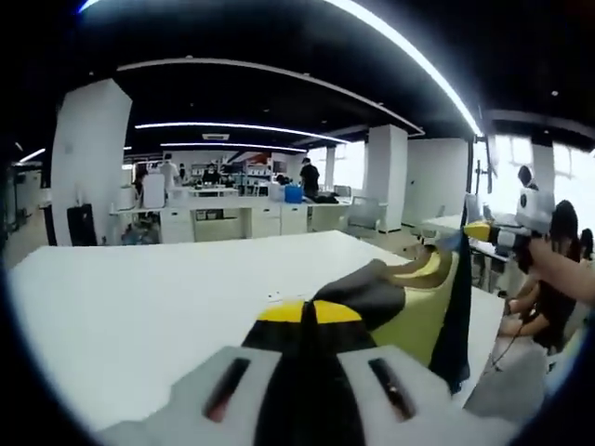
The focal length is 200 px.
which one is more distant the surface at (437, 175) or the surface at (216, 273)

the surface at (437, 175)

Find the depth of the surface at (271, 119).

roughly 4.25m

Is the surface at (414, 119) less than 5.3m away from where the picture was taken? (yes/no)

yes

